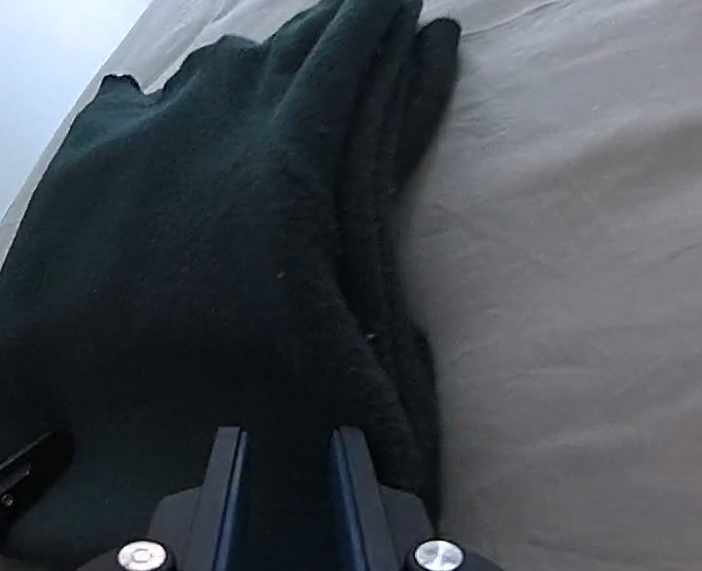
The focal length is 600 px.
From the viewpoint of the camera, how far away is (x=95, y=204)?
0.219 m

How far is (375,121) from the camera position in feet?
0.579

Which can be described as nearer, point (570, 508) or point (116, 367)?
point (570, 508)

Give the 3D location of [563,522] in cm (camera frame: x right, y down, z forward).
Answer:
(4.7, 5.0, 11.5)

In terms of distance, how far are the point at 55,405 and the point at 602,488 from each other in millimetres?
173

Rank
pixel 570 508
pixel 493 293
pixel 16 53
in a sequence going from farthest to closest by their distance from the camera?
pixel 16 53 → pixel 493 293 → pixel 570 508

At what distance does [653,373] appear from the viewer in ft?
0.399

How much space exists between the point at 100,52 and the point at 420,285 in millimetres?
1969

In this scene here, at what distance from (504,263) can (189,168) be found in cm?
10.8

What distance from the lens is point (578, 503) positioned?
116 mm

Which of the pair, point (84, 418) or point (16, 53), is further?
point (16, 53)

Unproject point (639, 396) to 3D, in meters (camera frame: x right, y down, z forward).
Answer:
(0.065, 0.024, 0.121)

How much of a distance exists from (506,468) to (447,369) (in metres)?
0.034

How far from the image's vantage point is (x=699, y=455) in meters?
0.105

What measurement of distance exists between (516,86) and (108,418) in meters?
0.182

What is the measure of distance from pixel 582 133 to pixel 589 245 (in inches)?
1.76

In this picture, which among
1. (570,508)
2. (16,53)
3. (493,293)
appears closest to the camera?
(570,508)

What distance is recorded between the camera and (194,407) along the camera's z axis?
0.498 feet

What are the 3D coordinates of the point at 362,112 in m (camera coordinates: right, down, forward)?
(0.004, -0.053, 0.177)

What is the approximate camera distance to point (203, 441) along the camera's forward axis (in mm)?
149

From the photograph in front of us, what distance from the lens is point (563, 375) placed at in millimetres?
136

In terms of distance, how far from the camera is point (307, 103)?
6.84 inches
